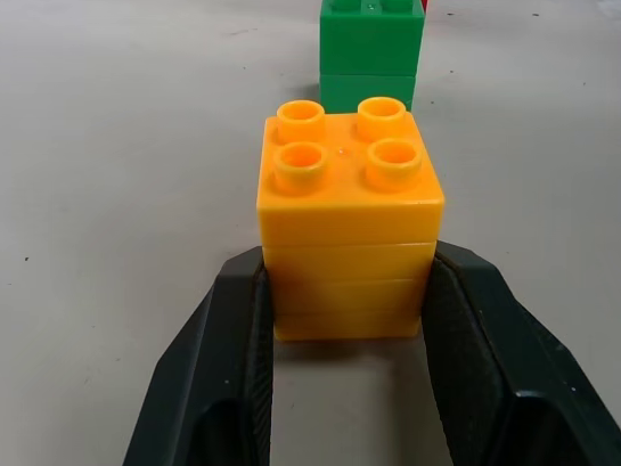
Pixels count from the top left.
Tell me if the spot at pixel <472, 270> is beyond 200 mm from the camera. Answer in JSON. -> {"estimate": false}
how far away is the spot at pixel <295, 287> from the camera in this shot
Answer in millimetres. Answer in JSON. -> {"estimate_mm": 90}
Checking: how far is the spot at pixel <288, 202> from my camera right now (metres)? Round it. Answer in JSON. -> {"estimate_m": 0.08}
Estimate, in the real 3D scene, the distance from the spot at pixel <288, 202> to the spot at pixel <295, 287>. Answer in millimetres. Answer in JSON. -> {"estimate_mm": 21}
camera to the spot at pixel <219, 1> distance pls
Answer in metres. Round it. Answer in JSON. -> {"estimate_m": 0.25}
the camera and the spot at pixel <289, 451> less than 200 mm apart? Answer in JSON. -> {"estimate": true}
